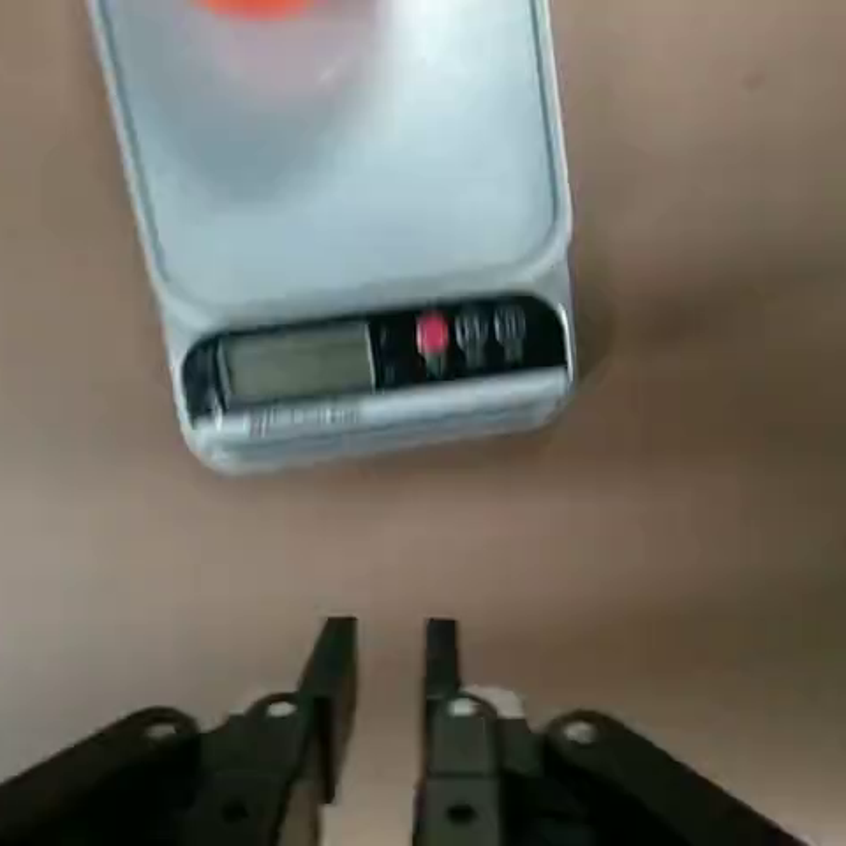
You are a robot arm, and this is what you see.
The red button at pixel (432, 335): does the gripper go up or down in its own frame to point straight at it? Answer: up
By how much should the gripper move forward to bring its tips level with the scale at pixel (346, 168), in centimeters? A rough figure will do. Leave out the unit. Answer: 9
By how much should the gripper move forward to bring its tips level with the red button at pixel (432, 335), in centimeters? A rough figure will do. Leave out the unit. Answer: 11
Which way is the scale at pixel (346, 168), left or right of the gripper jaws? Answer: left
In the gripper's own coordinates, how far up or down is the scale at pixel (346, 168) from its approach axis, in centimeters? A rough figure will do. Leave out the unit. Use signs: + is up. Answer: 13
